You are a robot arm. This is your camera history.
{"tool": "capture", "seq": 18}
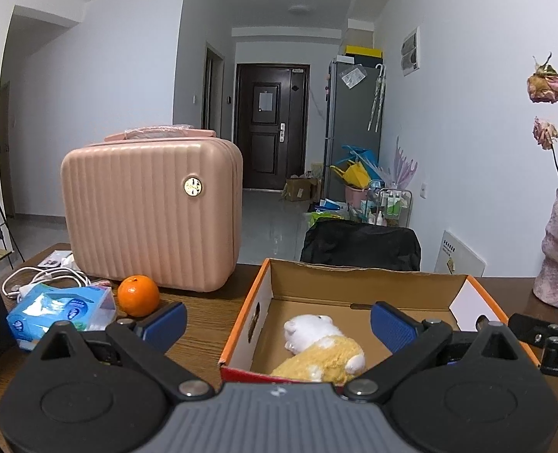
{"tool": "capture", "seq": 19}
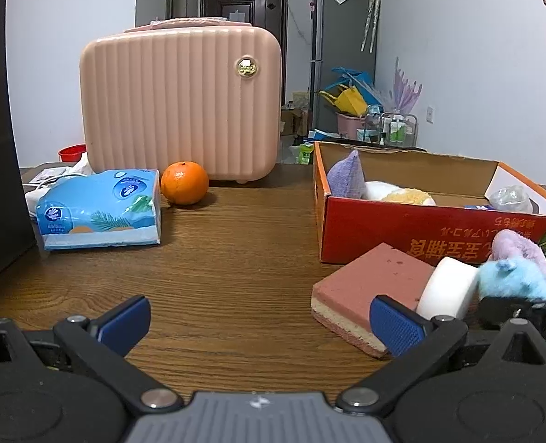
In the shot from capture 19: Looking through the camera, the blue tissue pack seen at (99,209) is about 31.6 centimetres away.
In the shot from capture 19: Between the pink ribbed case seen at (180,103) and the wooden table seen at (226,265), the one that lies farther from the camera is the pink ribbed case.
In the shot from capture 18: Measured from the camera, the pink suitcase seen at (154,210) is 38.4 centimetres away.
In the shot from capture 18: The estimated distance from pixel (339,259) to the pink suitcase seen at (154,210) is 93.1 centimetres.
